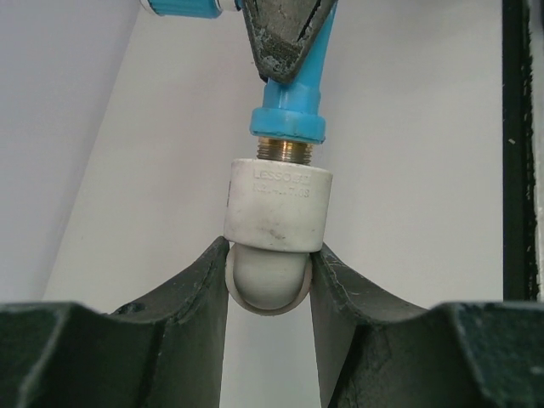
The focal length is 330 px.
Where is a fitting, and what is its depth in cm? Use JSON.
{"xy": [278, 199], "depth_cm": 11.0}
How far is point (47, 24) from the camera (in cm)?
61.3
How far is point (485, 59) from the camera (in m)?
0.322
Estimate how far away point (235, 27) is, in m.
0.549
